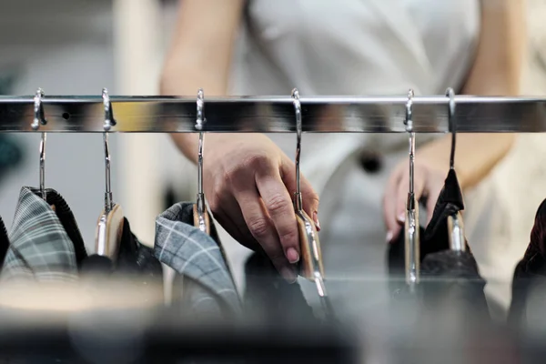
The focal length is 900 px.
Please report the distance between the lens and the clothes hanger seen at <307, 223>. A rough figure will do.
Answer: The depth of the clothes hanger seen at <307, 223> is 79 centimeters.
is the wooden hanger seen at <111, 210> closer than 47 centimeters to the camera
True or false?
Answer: false
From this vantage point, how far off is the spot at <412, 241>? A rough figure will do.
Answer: The distance from the camera to the spot at <412, 241> is 77 centimeters.
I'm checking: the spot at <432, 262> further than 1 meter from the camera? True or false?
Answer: false
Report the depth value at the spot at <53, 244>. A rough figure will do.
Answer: From the lens, the spot at <53, 244> is about 74 centimeters away.
